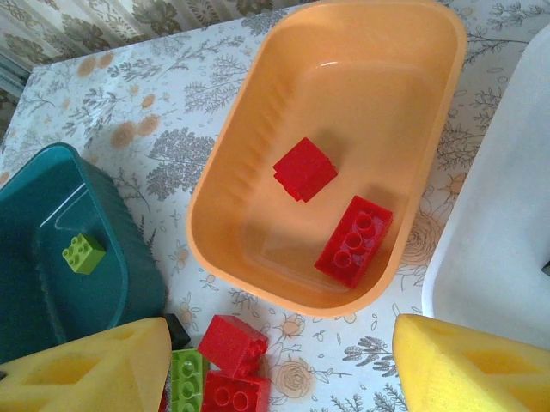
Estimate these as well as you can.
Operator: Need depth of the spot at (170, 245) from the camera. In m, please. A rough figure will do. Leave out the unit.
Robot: 0.34
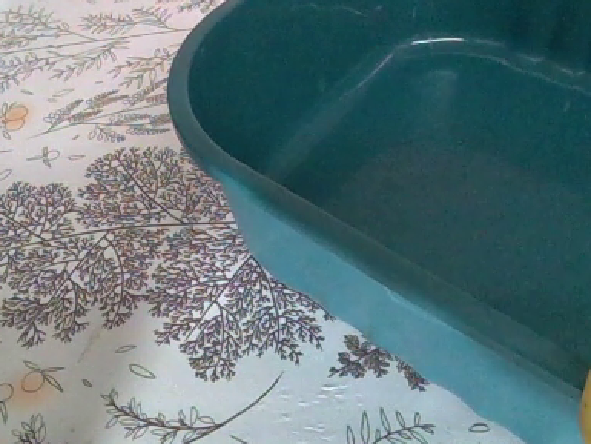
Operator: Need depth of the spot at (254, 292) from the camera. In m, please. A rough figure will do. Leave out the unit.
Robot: 0.19
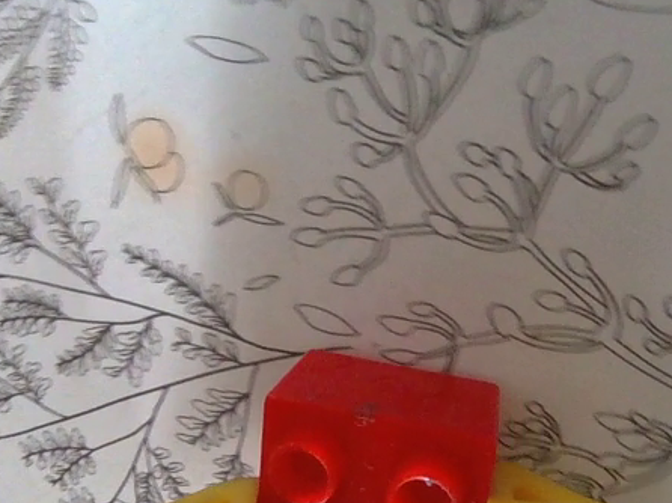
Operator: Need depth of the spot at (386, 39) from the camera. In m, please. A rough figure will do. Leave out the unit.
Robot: 0.09
